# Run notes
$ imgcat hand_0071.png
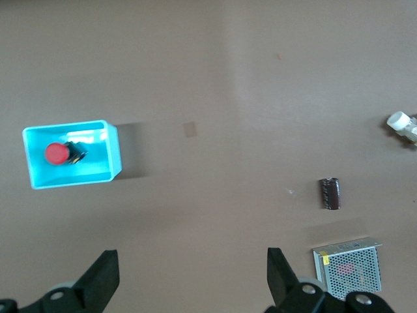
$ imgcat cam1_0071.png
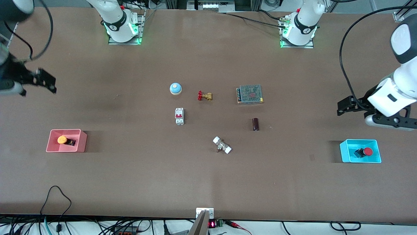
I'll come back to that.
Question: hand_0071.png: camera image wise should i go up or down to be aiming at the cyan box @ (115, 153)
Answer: up

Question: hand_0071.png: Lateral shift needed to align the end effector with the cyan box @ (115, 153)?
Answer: 17.1 centimeters left

